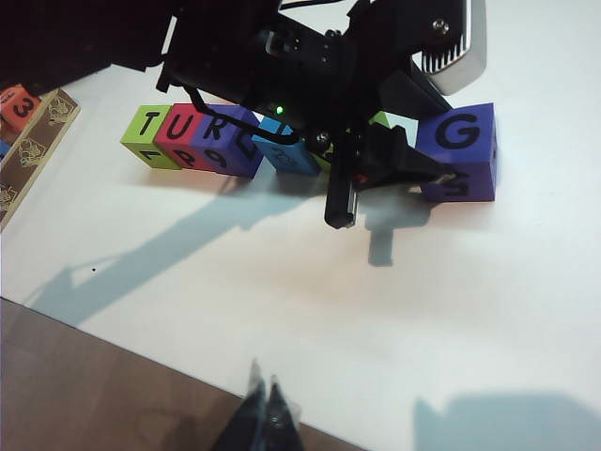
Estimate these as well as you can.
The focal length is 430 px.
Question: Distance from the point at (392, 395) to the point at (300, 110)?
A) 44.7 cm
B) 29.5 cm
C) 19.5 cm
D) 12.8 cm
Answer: C

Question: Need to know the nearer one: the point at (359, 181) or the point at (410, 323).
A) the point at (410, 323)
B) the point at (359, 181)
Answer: B

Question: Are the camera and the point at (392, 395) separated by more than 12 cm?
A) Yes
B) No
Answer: A

